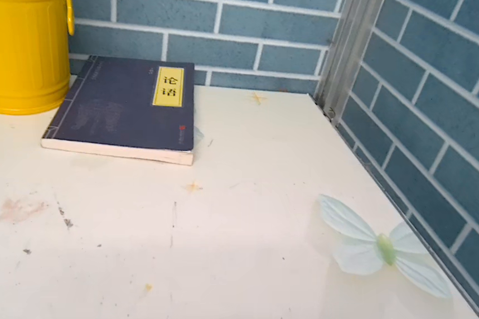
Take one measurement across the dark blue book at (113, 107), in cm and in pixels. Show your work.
Actual size: about 12.9 cm
Opposite edges: (62, 104), (193, 114)
Size in the image = sqrt((193 - 62)^2 + (114 - 104)^2) = 131 px
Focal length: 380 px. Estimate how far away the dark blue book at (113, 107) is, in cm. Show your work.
Depth = focal length * actual size / size in the image = 380 * 12.9 / 131 = 37.4 cm
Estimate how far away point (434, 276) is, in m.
0.285
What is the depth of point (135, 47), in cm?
47.3
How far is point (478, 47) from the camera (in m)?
0.335
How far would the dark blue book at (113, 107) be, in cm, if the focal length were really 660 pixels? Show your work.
Depth = focal length * actual size / size in the image = 660 * 12.9 / 131 = 65.0 cm
